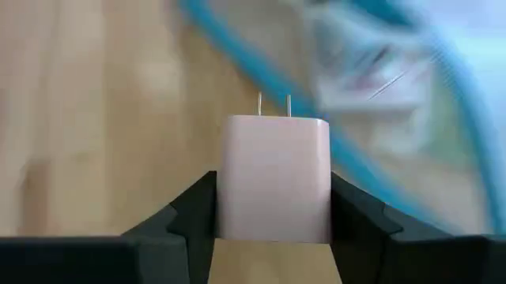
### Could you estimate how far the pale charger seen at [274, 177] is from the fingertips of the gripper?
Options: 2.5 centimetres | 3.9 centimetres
2.5 centimetres

